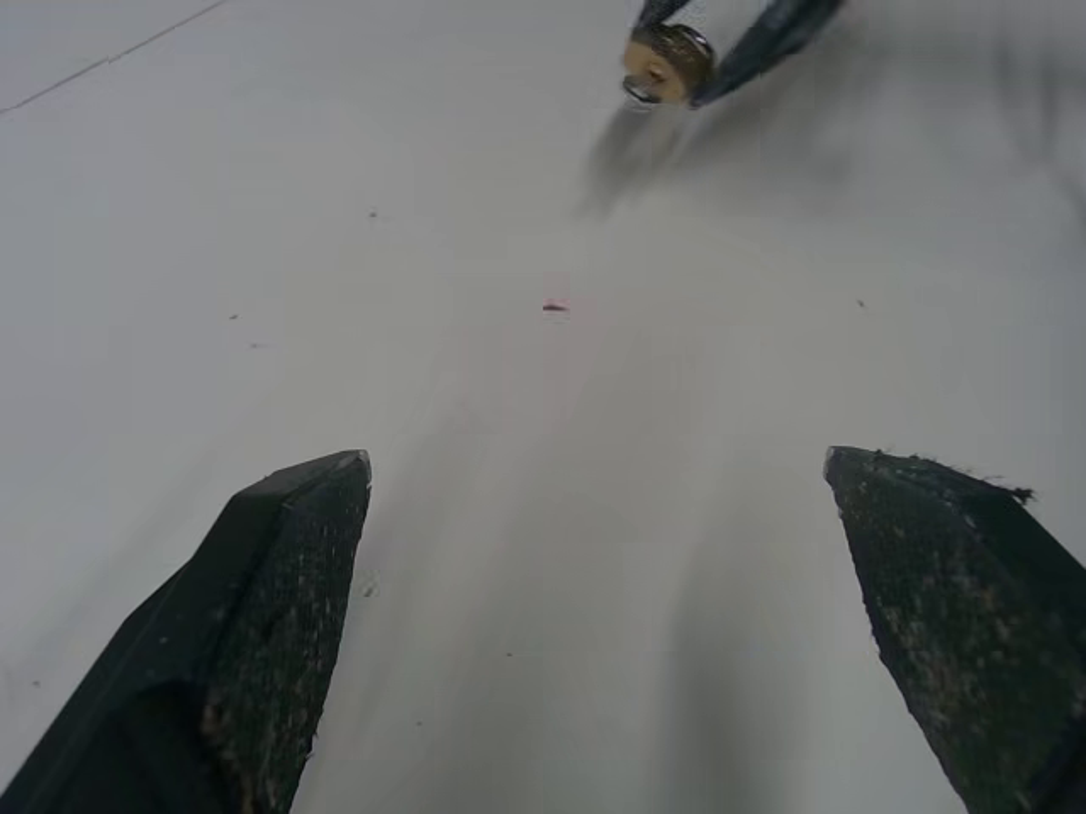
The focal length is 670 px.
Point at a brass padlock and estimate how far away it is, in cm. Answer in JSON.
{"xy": [669, 60], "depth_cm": 21.5}
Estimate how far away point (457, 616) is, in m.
0.14
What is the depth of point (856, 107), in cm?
26.3
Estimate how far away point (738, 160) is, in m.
0.24
